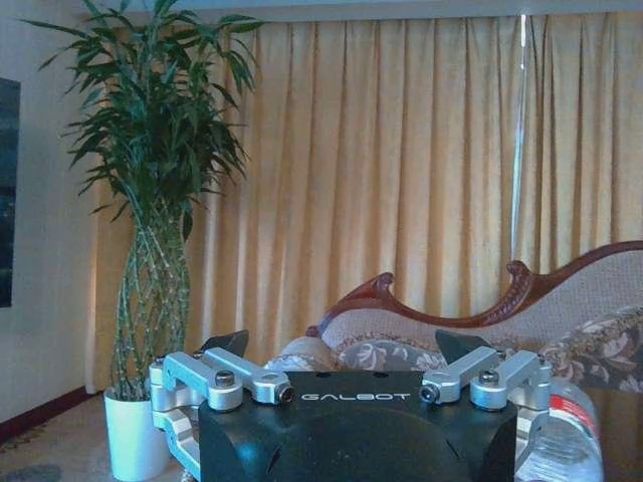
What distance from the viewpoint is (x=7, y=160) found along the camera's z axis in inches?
64.00

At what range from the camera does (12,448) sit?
1864 millimetres

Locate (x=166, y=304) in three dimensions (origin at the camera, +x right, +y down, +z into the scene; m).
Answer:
(-0.707, 0.265, 1.768)

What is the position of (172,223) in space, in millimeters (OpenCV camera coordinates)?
(-676, -100, 1761)

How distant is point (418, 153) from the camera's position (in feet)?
7.39

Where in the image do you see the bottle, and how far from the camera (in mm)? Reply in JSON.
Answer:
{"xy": [564, 434], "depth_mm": 309}

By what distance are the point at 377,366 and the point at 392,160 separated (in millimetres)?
1266

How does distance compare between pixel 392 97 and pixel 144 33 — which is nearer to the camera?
pixel 144 33

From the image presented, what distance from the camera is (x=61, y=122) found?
2158 mm

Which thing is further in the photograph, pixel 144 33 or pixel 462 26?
pixel 462 26

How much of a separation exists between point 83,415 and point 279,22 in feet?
8.38

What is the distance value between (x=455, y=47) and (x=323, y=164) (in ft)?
3.29

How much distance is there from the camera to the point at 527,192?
2.17 metres

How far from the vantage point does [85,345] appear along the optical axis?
7.991 feet

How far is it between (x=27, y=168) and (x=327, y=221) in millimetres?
1573

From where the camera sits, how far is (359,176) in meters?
2.30

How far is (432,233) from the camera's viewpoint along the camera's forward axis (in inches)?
88.23
